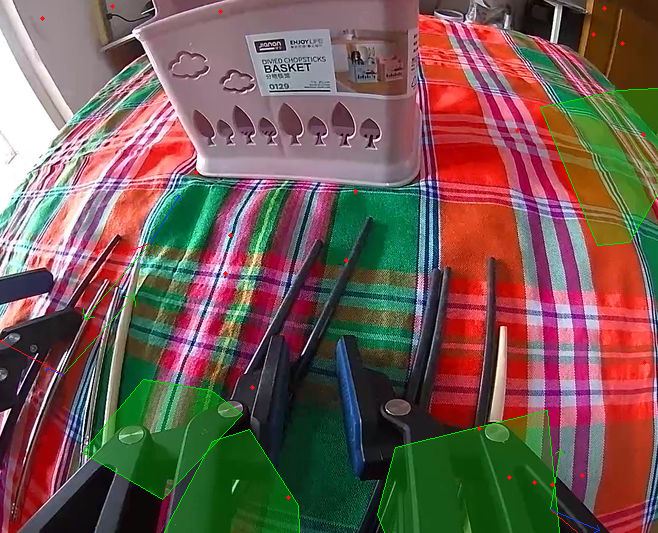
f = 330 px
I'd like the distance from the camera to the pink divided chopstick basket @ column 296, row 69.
Approx. 129 mm.
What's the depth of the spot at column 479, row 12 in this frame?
Approx. 894 mm.
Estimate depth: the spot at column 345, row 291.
Approx. 143 mm.
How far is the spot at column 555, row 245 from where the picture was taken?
Approx. 139 mm.
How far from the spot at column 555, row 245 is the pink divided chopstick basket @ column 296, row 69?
Approx. 154 mm.
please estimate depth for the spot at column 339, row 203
Approx. 169 mm.
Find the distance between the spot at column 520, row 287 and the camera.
Approx. 131 mm.
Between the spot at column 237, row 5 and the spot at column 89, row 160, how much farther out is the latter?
Approx. 140 mm.
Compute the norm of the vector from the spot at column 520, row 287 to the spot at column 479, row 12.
Approx. 1380 mm.
